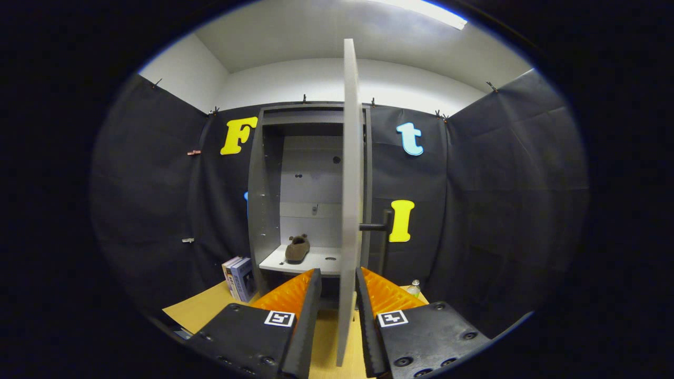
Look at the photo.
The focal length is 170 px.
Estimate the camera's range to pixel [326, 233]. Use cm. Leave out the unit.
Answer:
76.7
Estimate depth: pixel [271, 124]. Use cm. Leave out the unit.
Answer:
52.1
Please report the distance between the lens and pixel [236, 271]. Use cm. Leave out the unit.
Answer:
55.9
